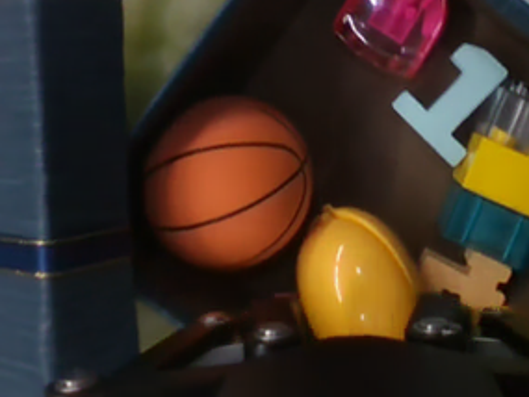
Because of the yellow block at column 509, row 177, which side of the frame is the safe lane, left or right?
left
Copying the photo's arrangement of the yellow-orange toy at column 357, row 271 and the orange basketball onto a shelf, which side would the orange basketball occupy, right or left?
left
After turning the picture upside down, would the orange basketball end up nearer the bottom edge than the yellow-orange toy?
yes
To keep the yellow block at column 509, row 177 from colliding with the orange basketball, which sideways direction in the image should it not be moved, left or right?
left
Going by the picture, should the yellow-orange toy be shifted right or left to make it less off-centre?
left
